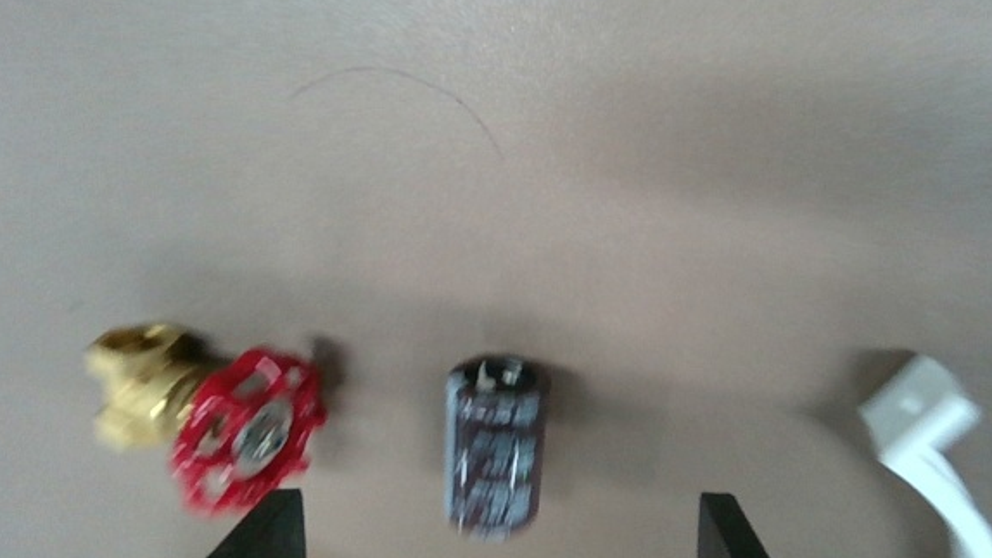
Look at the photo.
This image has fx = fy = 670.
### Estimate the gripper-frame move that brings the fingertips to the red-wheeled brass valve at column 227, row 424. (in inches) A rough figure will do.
Left 3 inches, up 1 inch and forward 1 inch.

